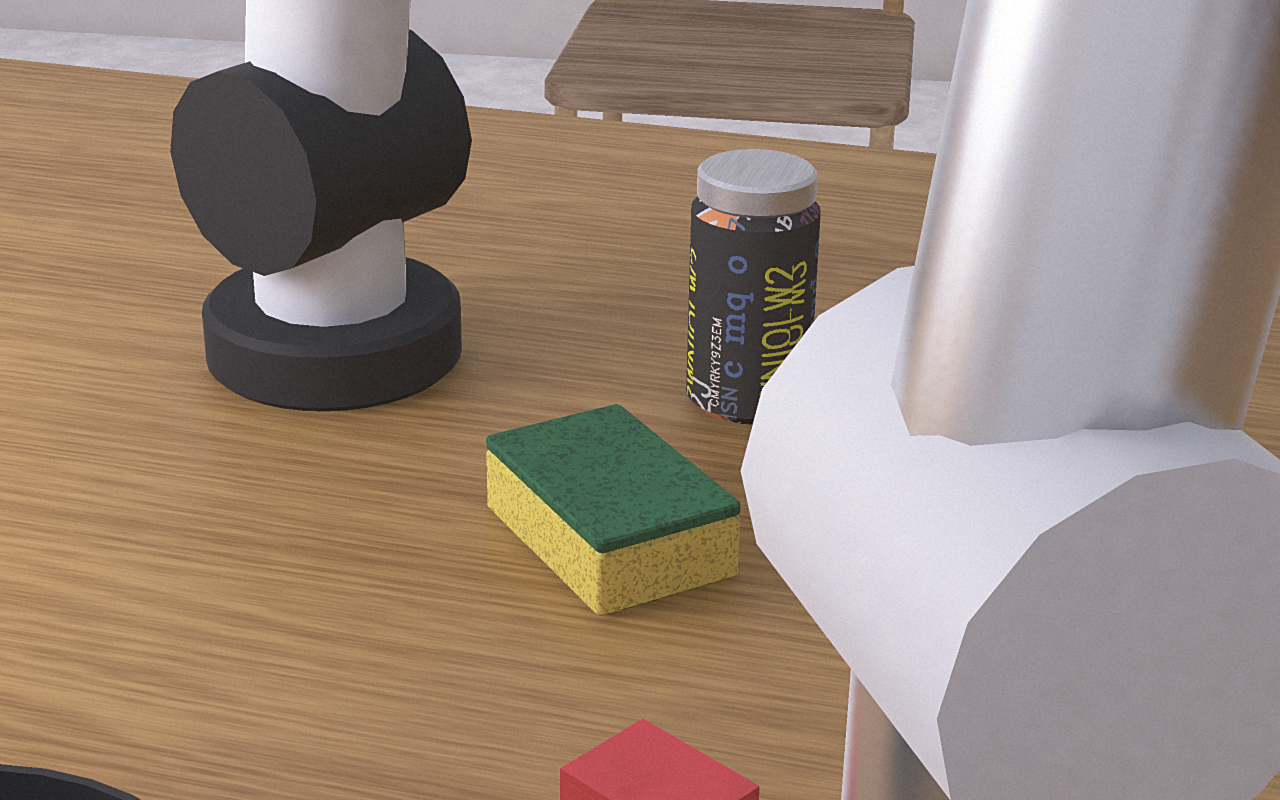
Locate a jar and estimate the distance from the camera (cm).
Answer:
[749, 275], 93.0 cm

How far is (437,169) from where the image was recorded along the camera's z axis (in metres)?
0.98

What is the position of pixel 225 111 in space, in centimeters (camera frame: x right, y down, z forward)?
(-19.3, -13.4, 93.2)

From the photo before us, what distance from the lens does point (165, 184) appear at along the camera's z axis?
1.25 metres

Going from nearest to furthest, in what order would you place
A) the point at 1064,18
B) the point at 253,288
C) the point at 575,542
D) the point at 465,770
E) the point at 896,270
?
the point at 1064,18 < the point at 896,270 < the point at 465,770 < the point at 575,542 < the point at 253,288

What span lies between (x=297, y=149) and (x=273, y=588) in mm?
207

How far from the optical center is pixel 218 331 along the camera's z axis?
38.63 inches

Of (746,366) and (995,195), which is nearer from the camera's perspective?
(995,195)

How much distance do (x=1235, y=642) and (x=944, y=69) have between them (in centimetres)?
358.1

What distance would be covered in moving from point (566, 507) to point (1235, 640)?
409mm

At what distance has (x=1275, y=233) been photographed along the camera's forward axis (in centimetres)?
42.9

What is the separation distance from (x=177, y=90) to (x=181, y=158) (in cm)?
47.7

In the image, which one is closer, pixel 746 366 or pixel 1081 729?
pixel 1081 729

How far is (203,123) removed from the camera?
0.94 m

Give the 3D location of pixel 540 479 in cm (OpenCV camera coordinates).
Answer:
(-4.2, 3.3, 84.4)

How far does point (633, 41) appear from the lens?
8.402 ft

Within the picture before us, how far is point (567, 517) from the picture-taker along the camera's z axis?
81.9cm

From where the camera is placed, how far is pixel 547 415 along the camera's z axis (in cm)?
97.6
